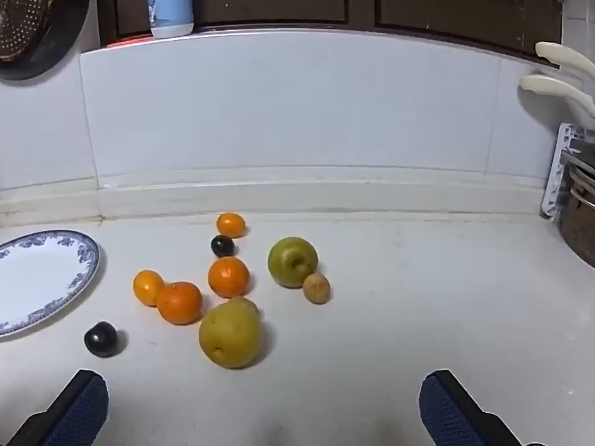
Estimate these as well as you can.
Which way does the blue-rimmed patterned fruit plate at (31, 276) travel if it's shoved outward, away from the photo's middle, left or right?
Left
To get the orange at (178, 301) out of the picture by the longest sideways route, do I slide it right or left?
Right
